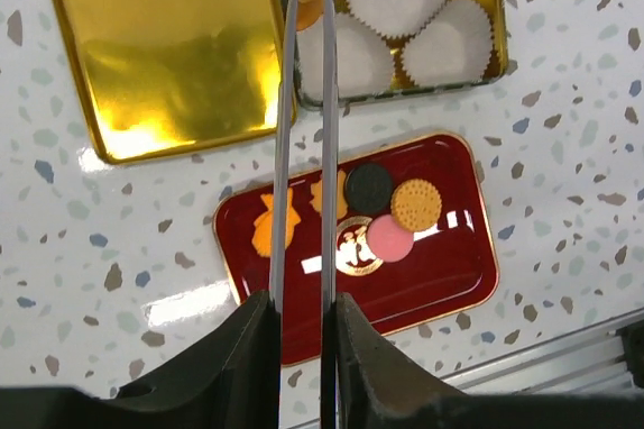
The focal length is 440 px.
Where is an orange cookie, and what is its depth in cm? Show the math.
Position in the image: (416, 198)
Edges: (416, 180), (416, 231)
Apparent size = 231 − 180 = 51 px
True size ≈ 4.6 cm
Distance = focal length × true size ÷ apparent size = 440 × 4.6 ÷ 51 = 39.7 cm
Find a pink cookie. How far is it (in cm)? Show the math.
Position in the image: (389, 240)
Edges: (370, 224), (406, 254)
Apparent size = √((406 − 370)² + (254 − 224)²) = 47 px
True size ≈ 4.4 cm
Distance = focal length × true size ÷ apparent size = 440 × 4.4 ÷ 47 = 41.2 cm
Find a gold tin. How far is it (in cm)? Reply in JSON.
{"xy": [173, 35], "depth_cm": 36.8}
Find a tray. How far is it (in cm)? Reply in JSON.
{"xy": [447, 274], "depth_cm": 42.4}
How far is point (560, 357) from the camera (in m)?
0.451
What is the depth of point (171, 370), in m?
0.082
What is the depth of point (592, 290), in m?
0.446
